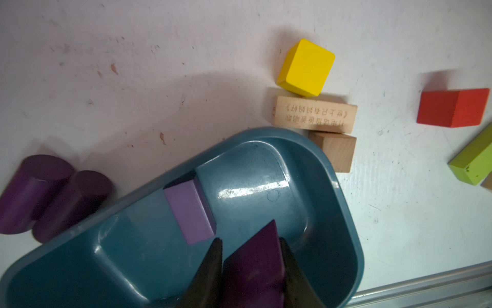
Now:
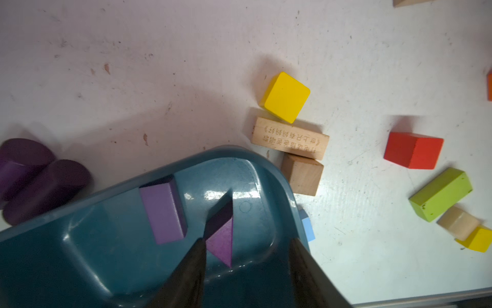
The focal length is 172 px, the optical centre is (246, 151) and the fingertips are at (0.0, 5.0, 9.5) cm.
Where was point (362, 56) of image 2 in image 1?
[384, 11]
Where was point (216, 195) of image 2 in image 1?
[242, 187]
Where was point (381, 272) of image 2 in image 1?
[422, 246]
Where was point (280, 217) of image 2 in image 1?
[312, 201]
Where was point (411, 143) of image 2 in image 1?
[451, 98]
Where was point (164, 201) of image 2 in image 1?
[190, 200]
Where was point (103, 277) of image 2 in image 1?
[138, 285]
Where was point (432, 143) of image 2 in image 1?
[477, 95]
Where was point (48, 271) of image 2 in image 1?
[85, 285]
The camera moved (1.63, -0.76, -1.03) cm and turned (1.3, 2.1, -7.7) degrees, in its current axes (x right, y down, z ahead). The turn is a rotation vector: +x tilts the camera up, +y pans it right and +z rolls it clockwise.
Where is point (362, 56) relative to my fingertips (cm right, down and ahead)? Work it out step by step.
In image 1: (384, 11)
Lens distortion: small
With the camera's turn undone = (384, 11) rotated by (-1.3, -2.1, 7.7) degrees = (388, 40)
Parallax in x = 388 - 362 = 26 px
Pixels from centre = 388 - 246 = 142 px
Depth = (focal length * move right - pixels from centre * move ahead) / parallax = (172 * 1.63 - 142 * (-1.03)) / 26 = (280.36 - (-146.26)) / 26 = 426.62 / 26 = 16.4 cm
Right of the camera ~ 11.0 cm
Down from the camera ~ -8.5 cm
From the fingertips = (right, down, depth) - fingertips = (11.0, -8.5, 16.4) - (0.0, 5.0, 9.5) = (11.0, -13.5, 6.9) cm
Between the fingers? no
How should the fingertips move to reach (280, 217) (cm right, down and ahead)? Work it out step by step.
In image 1: (312, 201)
Lens distortion: small
With the camera's turn undone = (312, 201) rotated by (-1.3, -2.1, 7.7) degrees = (298, 213)
Parallax in x = 298 - 280 = 18 px
Pixels from centre = 298 - 246 = 52 px
Depth = (focal length * move right - pixels from centre * move ahead) / parallax = (172 * 1.63 - 52 * (-1.03)) / 18 = (280.36 - (-53.56)) / 18 = 333.92 / 18 = 18.6 cm
Right of the camera ~ 3.7 cm
Down from the camera ~ 6.7 cm
From the fingertips = (right, down, depth) - fingertips = (3.7, 6.7, 18.6) - (0.0, 5.0, 9.5) = (3.7, 1.7, 9.1) cm
Between the fingers? no
